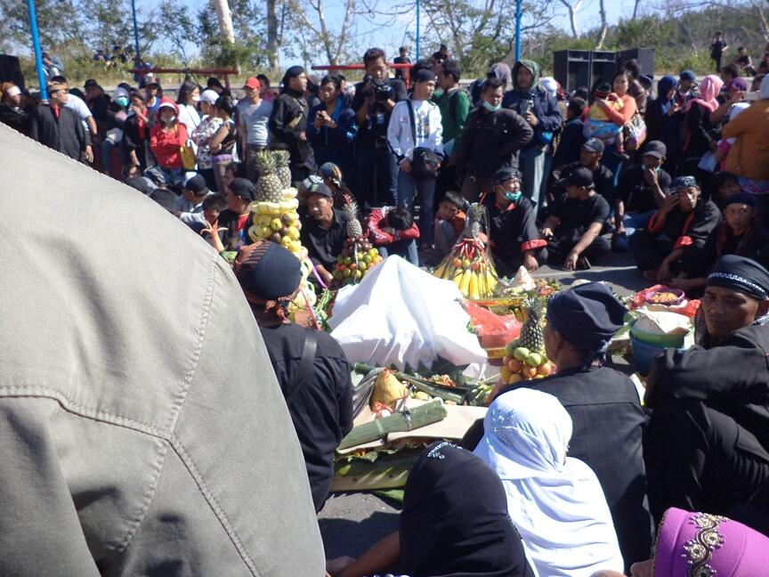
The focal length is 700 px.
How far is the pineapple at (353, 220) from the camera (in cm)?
531.6
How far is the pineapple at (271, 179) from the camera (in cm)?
448.0
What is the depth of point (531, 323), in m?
3.521
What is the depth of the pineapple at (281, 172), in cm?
476.6
